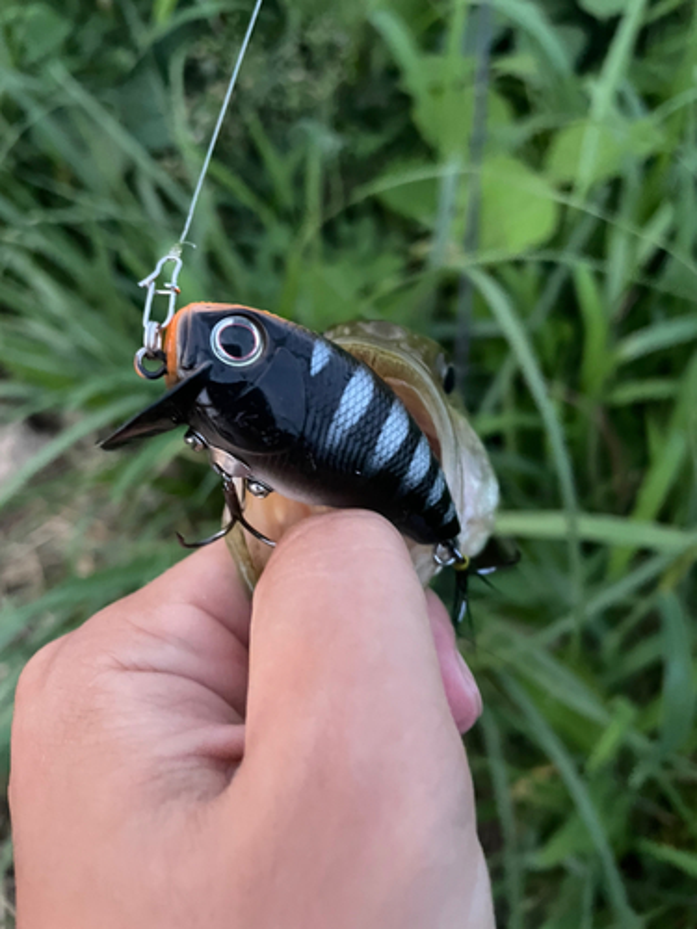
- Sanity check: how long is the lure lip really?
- 17 millimetres.
